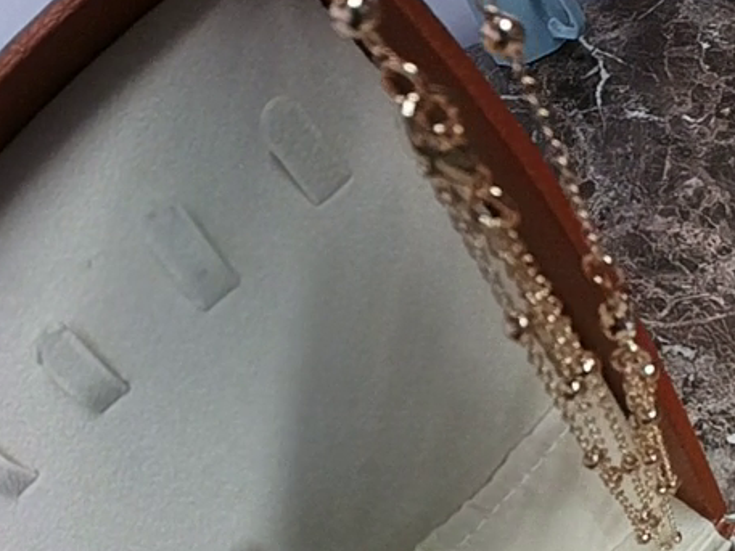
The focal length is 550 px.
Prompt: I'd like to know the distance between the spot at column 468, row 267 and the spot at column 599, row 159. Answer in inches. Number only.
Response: 10.5

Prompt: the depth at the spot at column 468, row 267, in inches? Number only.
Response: 3.8

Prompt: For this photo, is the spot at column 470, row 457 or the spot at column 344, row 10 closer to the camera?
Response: spot at column 344, row 10

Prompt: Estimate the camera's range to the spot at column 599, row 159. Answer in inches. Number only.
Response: 12.7

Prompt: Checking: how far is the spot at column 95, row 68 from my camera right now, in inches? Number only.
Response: 2.8

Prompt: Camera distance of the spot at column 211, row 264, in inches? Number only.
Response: 3.3

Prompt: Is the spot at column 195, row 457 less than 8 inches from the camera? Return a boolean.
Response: true

